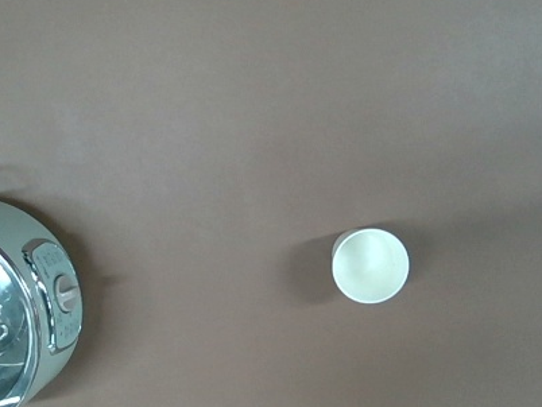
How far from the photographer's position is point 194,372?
627mm

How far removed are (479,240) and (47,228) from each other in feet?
1.670

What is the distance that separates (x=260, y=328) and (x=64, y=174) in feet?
0.976

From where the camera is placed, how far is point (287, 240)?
2.020 ft

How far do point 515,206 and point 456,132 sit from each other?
11.0 centimetres

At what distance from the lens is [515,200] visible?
61.4 centimetres

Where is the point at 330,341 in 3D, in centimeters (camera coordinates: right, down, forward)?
(7.2, 16.7, 62.6)

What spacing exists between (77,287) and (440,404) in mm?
454

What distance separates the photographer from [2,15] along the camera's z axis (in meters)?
0.592

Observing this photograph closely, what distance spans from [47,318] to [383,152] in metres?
0.404

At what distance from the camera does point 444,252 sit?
0.618 m

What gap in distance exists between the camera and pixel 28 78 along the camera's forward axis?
0.598 m

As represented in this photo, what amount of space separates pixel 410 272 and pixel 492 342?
0.434 ft

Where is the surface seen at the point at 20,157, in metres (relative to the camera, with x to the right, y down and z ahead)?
(-0.296, -0.055, 0.605)

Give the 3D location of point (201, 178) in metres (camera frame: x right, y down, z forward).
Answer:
(-0.081, -0.028, 0.609)

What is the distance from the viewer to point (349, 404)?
63.2cm

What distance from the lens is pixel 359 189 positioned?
2.007 ft

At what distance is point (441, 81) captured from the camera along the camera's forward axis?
603 mm
